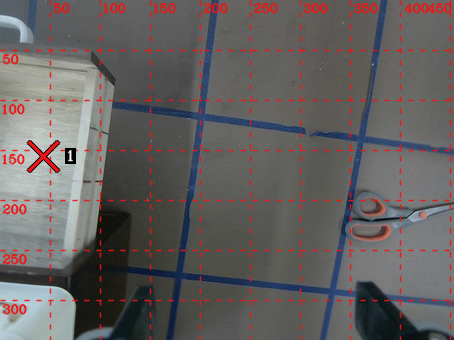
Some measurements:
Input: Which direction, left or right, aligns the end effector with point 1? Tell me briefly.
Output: Point 1? left.
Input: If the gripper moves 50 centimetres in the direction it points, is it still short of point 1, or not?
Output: No.
